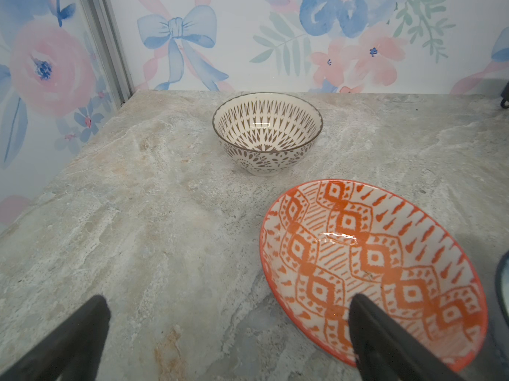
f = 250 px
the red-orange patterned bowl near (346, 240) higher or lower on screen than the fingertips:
higher
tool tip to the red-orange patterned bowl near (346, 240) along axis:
9.0 cm
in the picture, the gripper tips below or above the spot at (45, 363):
above
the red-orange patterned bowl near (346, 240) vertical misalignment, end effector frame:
down: 5.1 cm
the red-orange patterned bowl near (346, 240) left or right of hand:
right
